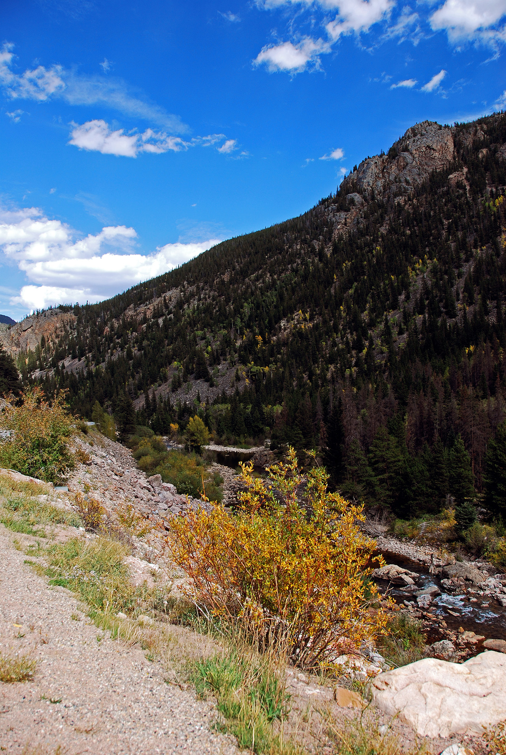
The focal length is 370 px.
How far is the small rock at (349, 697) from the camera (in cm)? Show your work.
Edges: (335, 700), (366, 703)
Physical size ≈ 39.2 cm
Apparent size = √((366 - 335)² + (703 - 700)²) = 31 px
Depth = focal length × physical size / apparent size = 370 × 39.2 / 31 = 467.9 cm
